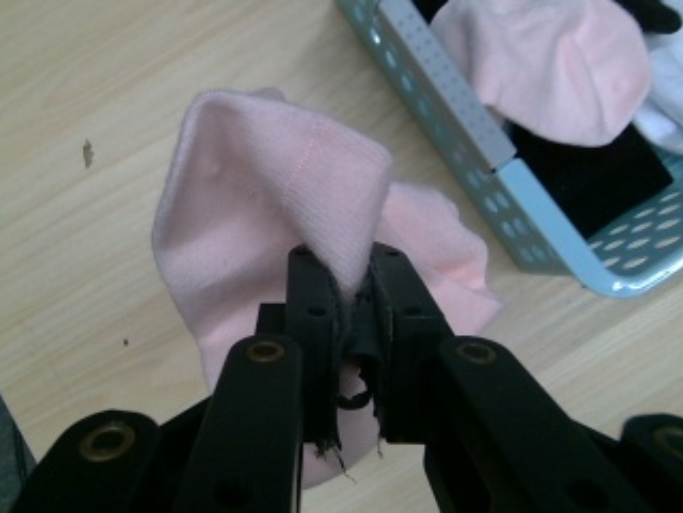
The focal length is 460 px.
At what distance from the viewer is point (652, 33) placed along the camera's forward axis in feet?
0.830

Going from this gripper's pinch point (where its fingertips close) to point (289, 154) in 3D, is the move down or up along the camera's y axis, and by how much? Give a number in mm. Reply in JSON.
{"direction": "up", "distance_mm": 28}

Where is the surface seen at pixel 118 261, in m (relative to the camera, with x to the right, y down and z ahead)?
(-0.125, 0.003, 0.249)

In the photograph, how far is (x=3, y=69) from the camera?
251 millimetres

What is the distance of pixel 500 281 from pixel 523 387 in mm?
200

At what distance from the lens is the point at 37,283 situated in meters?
0.246

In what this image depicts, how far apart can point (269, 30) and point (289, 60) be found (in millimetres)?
21

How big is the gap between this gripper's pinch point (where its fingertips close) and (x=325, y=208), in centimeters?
2.2

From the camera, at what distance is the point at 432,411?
8.0 centimetres

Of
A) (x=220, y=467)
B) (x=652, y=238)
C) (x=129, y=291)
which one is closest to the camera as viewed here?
(x=220, y=467)

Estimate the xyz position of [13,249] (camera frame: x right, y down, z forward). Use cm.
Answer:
(-18.6, -0.4, 24.6)

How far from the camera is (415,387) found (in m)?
0.081

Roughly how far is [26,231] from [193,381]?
5.03 inches

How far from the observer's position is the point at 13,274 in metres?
0.245

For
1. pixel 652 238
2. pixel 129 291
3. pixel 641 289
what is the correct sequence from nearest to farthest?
pixel 641 289, pixel 652 238, pixel 129 291

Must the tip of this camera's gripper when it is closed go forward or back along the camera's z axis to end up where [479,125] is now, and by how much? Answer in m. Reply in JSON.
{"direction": "forward", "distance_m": 0.064}

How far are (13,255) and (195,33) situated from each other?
0.538 ft

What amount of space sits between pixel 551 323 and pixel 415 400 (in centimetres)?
20.3

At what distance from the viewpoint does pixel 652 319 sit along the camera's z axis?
261 millimetres

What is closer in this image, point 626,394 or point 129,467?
point 129,467

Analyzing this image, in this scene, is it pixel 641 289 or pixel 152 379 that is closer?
pixel 641 289

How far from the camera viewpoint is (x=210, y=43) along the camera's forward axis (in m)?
0.258

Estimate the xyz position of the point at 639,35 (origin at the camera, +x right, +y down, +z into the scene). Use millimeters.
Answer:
(140, -104, 229)

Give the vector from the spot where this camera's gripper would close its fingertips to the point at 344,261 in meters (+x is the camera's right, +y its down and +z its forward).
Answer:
(0.000, -0.005, -0.014)

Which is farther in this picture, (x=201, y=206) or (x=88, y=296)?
(x=88, y=296)

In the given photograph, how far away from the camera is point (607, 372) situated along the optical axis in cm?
25.8

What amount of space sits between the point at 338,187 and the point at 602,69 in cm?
19.2
